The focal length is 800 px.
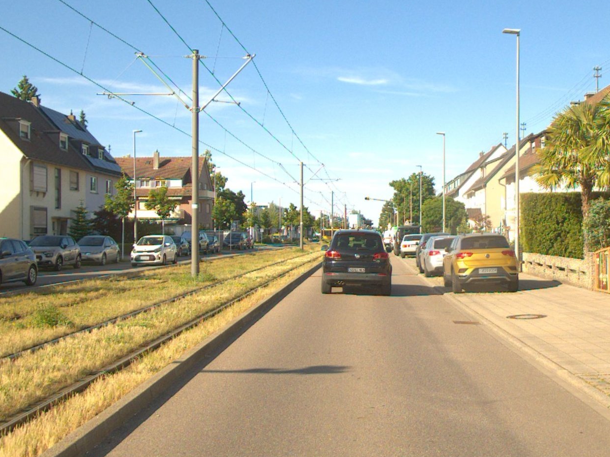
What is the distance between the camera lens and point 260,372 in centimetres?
889

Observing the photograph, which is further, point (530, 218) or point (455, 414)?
point (530, 218)

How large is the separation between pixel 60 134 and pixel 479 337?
5680 centimetres

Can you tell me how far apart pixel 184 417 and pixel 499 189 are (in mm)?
74263

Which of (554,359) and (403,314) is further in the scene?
(403,314)

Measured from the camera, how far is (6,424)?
6581mm

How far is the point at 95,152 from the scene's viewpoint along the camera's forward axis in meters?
72.3

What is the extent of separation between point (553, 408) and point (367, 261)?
12.8 m

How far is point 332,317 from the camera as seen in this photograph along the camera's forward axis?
48.4 ft

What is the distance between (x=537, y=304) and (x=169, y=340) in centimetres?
917

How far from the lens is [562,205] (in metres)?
28.2

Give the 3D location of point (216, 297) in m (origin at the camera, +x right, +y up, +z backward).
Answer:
(-2.03, -1.52, -18.51)

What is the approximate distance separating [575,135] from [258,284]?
38.0 feet

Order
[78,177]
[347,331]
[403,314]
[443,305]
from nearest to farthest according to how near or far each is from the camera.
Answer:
[347,331]
[403,314]
[443,305]
[78,177]

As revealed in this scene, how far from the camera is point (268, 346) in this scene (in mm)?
10920

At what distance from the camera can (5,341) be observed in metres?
11.0

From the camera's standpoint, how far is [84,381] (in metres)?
8.45

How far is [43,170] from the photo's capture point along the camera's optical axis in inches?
2285

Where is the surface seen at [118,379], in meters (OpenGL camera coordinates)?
(-1.80, -1.40, -7.90)

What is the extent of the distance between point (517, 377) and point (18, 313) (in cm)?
1048

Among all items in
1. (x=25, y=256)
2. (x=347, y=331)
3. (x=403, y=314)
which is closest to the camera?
(x=347, y=331)

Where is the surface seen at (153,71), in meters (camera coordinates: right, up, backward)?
(-4.89, 4.87, -26.37)

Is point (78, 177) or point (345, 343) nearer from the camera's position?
point (345, 343)
